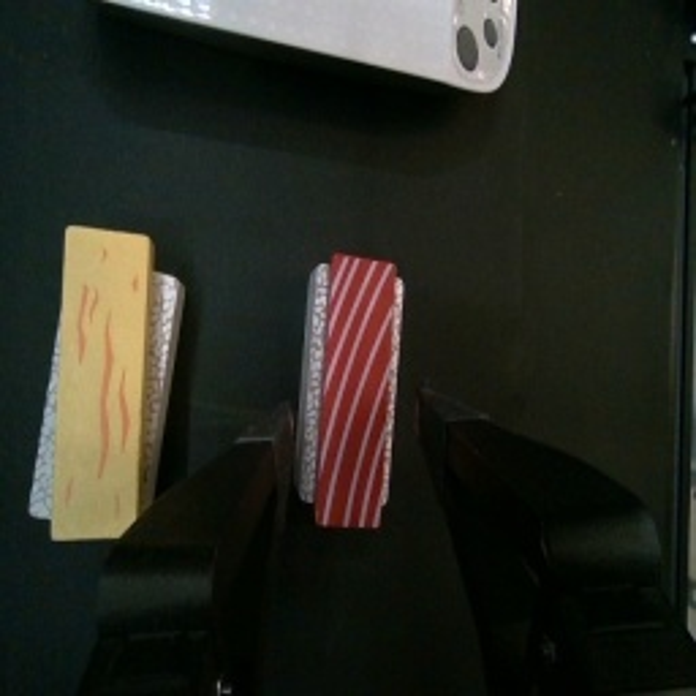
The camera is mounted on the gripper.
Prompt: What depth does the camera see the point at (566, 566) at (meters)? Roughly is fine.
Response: 0.07 m

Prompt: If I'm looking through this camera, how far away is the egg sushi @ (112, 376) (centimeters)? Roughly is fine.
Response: 14 cm

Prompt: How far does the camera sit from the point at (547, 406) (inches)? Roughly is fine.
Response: 9 in

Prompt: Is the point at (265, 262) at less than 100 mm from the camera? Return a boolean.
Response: False

